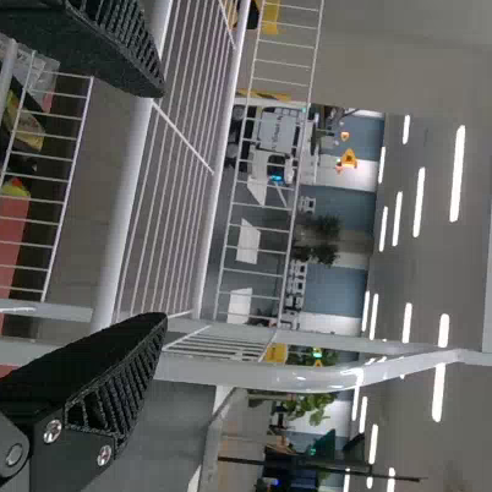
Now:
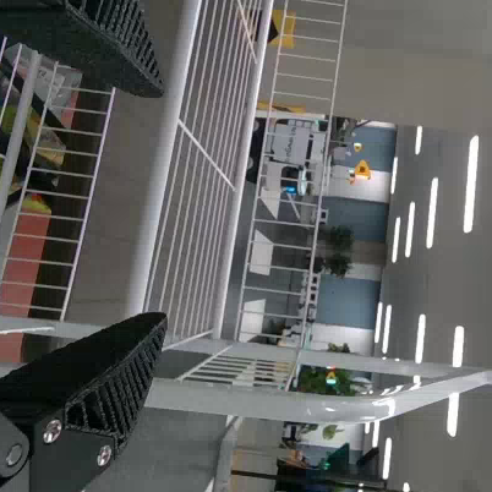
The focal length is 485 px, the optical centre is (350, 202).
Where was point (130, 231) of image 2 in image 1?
[111, 215]
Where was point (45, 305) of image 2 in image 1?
[26, 286]
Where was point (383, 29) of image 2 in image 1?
[368, 18]
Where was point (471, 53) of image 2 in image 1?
[455, 42]
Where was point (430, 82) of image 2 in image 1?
[414, 71]
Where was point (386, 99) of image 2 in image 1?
[371, 88]
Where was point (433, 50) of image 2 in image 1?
[418, 39]
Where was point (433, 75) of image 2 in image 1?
[418, 64]
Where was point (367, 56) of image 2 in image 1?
[352, 45]
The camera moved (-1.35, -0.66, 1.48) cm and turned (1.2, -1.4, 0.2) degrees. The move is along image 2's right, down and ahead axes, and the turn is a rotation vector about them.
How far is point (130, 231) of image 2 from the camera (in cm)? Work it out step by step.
In image 1: (111, 215)
Lens distortion: small
With the camera's turn undone = (111, 215) rotated by (-1.2, 1.4, -0.2) degrees = (125, 226)
Disparity in x = 125 - 130 = -5 px, too small to triangulate
Depth by eye ≈ 66.6 cm
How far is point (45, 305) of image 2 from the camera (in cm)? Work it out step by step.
In image 1: (26, 286)
Lens distortion: small
With the camera's turn undone = (26, 286) rotated by (-1.2, 1.4, -0.2) degrees = (42, 296)
Disparity in y = 296 - 305 = -9 px, too small to triangulate
Depth by eye ≈ 55.3 cm
